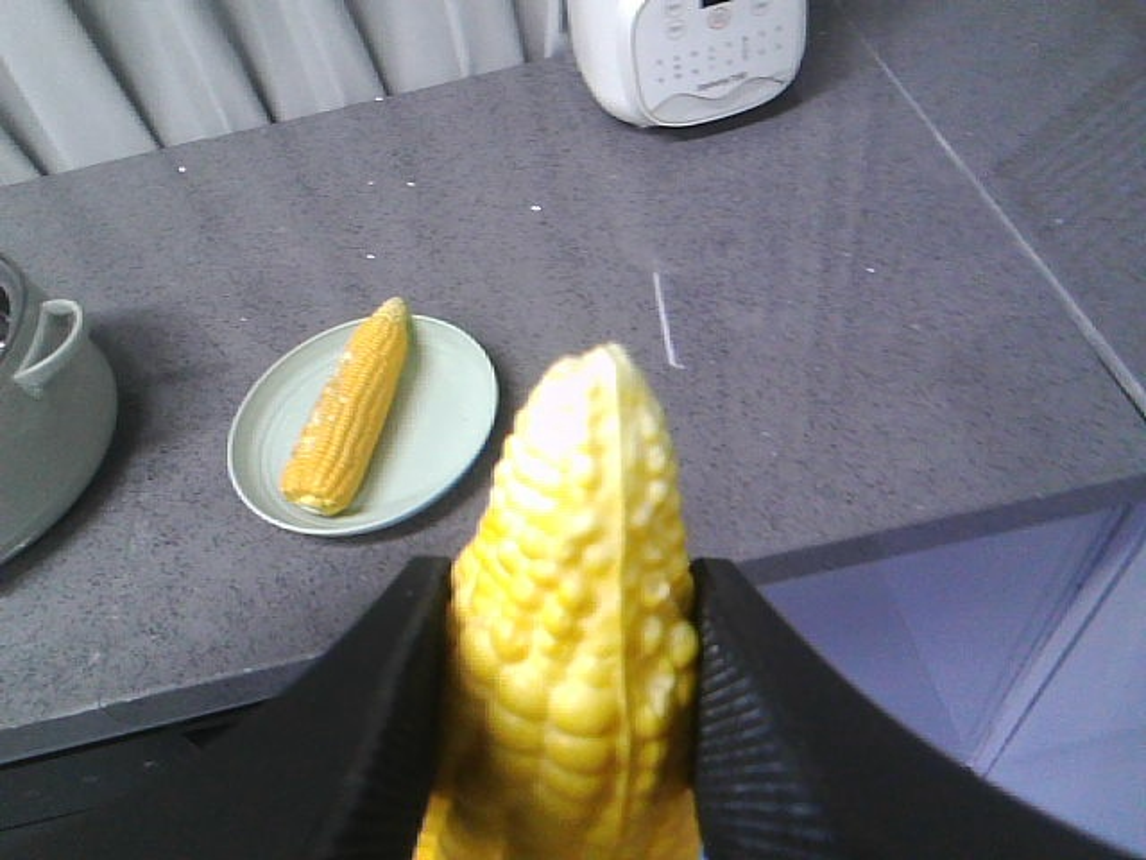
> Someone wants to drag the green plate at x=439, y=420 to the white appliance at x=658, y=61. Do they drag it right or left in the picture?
right
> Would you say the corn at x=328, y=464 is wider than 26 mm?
yes
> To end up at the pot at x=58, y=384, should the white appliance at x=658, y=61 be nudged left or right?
left
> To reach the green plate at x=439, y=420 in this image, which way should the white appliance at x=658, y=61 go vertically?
down
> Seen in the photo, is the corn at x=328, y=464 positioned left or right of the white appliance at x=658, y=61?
left
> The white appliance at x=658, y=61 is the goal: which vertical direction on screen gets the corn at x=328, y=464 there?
up
